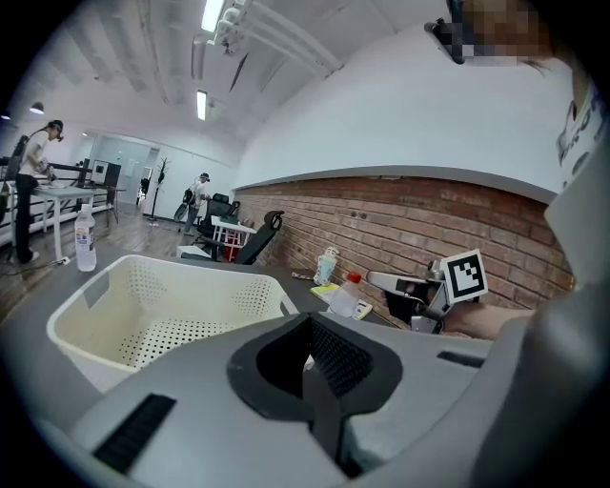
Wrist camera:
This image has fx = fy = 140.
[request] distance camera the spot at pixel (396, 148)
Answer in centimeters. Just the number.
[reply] 53.1
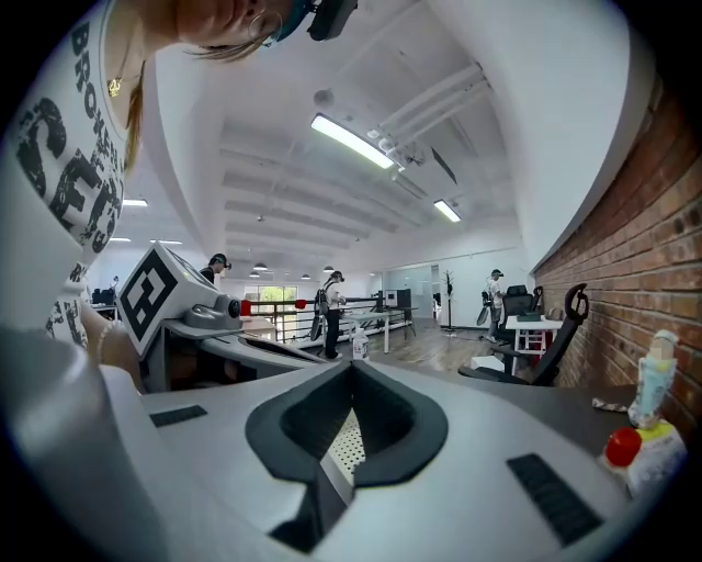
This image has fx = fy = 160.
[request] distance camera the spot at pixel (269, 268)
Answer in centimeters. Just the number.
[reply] 608.8
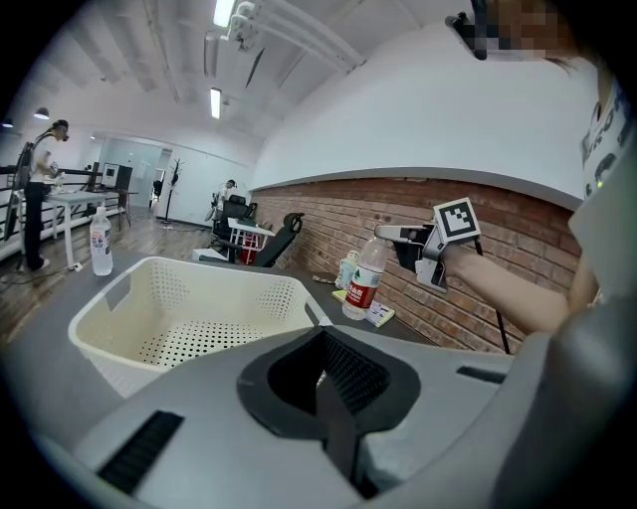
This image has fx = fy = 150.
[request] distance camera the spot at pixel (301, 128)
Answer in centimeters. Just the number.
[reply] 163.3
